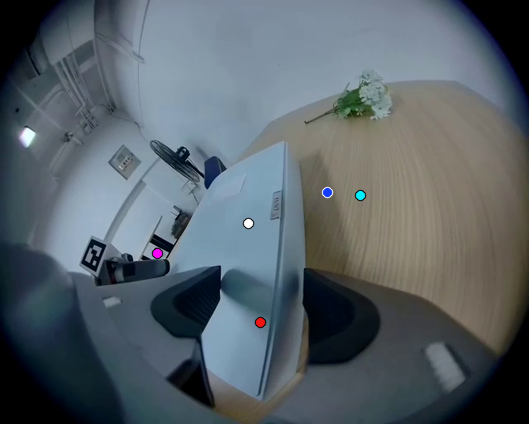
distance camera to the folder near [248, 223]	0.103 meters
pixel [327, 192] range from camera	0.169 meters
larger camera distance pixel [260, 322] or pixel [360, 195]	pixel [360, 195]
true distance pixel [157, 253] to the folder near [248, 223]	3.424 meters
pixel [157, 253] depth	2.329 meters
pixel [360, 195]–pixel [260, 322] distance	0.167 meters
